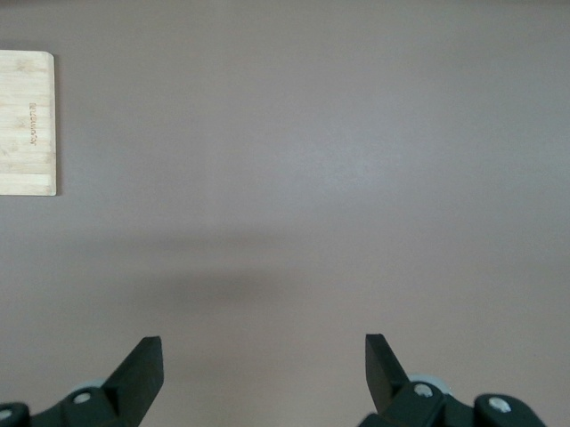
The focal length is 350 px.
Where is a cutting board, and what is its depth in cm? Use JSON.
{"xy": [27, 71], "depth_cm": 56.7}
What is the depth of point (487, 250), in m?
0.60
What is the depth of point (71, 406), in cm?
10.0
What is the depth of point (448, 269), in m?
0.60
